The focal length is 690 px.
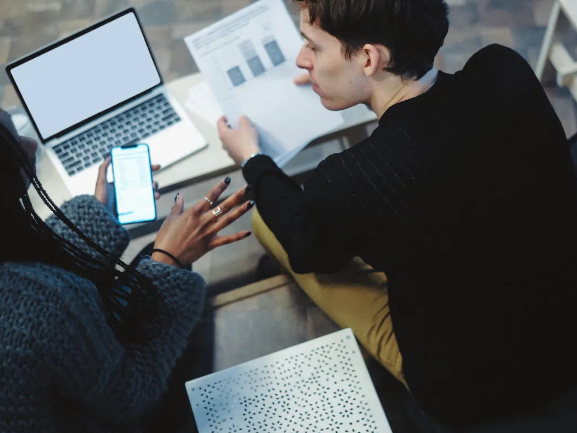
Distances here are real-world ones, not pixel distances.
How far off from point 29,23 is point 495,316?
237 cm

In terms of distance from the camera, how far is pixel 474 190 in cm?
119

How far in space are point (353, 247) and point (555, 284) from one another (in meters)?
0.39

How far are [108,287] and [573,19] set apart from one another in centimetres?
145

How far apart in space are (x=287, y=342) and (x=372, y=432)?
1.19 feet

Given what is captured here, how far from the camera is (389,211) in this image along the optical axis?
3.98 ft

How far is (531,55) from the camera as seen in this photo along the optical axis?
2.56 metres

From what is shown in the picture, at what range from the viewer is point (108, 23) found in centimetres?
174

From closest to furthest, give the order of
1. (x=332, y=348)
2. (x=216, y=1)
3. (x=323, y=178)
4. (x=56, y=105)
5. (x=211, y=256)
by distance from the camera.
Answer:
(x=323, y=178)
(x=332, y=348)
(x=56, y=105)
(x=211, y=256)
(x=216, y=1)

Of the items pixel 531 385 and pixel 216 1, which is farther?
pixel 216 1

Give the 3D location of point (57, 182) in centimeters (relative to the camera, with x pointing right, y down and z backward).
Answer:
(-59, -9, -180)

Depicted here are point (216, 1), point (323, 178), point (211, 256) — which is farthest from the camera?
point (216, 1)

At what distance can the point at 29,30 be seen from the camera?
2.86m

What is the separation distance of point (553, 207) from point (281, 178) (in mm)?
606

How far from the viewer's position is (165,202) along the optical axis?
8.08ft

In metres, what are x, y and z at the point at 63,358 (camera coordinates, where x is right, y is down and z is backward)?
(-0.35, 0.22, -1.11)

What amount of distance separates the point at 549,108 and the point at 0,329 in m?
1.02

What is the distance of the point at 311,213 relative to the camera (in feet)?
4.63

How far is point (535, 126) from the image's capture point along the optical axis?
48.9 inches

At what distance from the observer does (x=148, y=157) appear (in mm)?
1739

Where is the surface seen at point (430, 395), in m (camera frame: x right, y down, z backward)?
(0.29, 0.36, -1.40)

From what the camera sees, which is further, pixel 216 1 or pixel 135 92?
pixel 216 1

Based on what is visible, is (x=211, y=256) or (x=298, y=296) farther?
(x=211, y=256)
